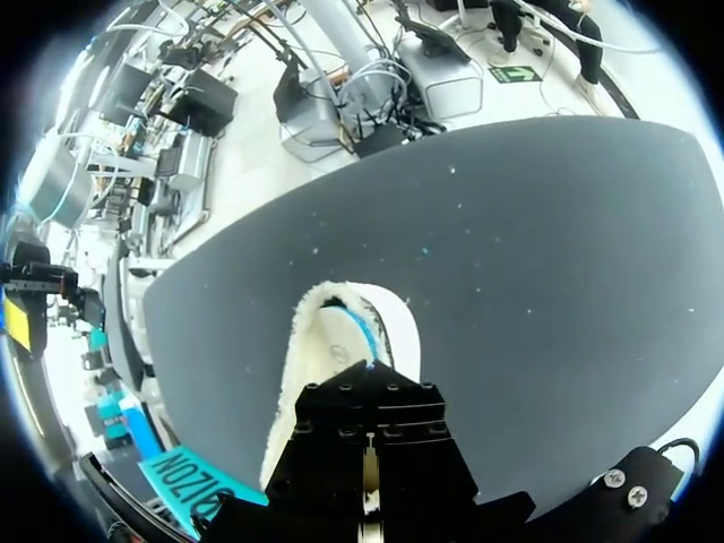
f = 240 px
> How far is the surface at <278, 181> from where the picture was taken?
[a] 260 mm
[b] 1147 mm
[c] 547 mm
b
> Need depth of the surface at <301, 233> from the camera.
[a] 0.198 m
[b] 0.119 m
a
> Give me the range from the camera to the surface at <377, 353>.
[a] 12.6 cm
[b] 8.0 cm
a
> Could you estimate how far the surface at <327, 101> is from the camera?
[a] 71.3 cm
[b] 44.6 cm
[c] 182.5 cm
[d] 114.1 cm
a
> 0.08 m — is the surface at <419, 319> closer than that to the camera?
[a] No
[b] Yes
a
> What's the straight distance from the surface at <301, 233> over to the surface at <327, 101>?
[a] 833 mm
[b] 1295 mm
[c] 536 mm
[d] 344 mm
a
